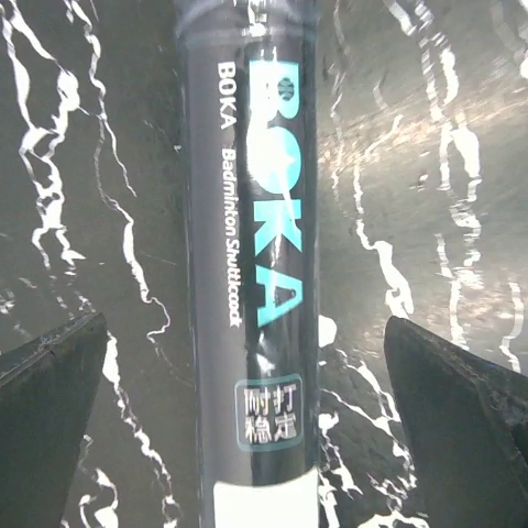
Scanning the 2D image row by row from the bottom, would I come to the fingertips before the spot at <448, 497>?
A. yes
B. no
B. no
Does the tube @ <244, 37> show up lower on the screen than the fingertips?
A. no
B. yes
A. no
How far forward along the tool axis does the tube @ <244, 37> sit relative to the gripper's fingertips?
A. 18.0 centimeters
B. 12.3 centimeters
B. 12.3 centimeters
